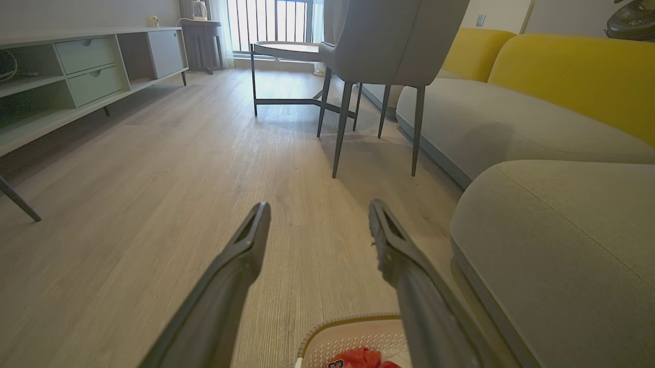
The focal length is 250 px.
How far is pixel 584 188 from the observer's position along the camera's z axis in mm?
457

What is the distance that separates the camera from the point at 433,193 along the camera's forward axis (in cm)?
106.7

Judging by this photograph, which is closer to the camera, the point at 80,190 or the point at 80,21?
the point at 80,190

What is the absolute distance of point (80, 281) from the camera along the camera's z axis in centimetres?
62.0

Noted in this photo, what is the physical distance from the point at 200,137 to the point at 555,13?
97.96 inches

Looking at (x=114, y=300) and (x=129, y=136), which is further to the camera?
(x=129, y=136)

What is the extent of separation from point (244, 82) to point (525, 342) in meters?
2.93

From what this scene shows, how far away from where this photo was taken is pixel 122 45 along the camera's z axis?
1674mm

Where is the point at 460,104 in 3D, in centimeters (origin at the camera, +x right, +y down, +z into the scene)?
(60.0, -31.4, 110.5)

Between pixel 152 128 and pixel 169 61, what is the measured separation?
86.0cm

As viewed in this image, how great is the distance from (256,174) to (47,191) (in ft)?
2.64

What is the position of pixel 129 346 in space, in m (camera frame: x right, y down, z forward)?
(-0.414, 0.364, 0.500)

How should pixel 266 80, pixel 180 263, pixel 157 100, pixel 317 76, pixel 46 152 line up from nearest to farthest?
pixel 180 263, pixel 46 152, pixel 157 100, pixel 266 80, pixel 317 76

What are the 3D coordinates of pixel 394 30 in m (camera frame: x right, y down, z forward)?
(0.230, -0.484, 0.827)

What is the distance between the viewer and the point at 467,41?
1.88m

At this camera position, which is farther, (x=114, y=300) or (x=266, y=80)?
(x=266, y=80)

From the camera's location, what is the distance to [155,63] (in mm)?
1800

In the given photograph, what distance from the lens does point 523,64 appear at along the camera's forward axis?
1.45 m

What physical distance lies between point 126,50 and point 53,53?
775 mm

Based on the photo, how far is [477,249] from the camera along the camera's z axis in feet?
1.91

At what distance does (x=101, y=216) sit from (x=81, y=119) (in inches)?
46.94

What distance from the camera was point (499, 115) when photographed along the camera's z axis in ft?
3.01

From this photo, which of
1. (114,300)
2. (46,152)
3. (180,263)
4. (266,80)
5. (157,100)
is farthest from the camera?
(266,80)
